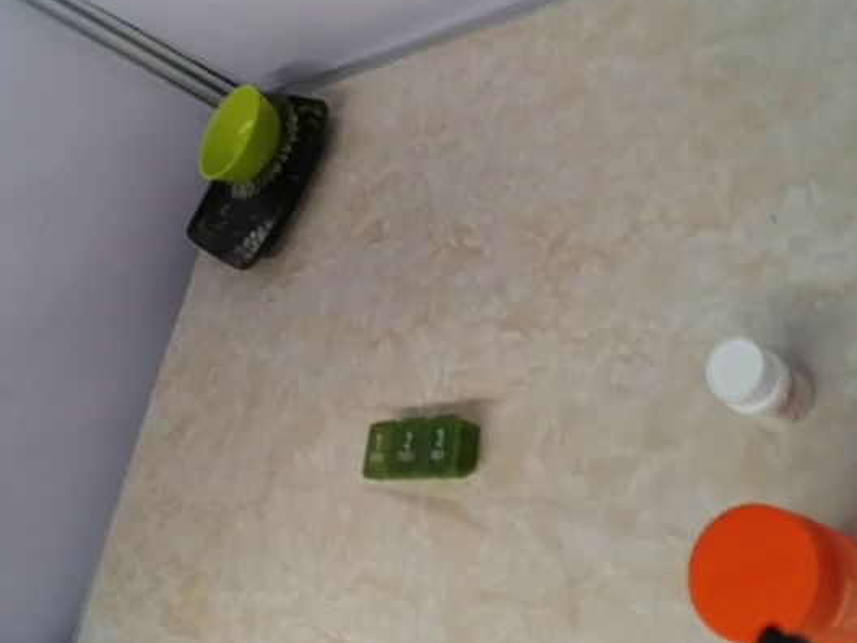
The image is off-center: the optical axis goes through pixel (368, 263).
position of the small white bottle wrt camera, x right, y down, z forward, units m?
[0.170, 0.050, 0.352]
Along the camera axes (x right, y down, z forward), how far is the lid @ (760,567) from the camera in each direction? Give signed values in m.
[0.138, 0.107, 0.266]
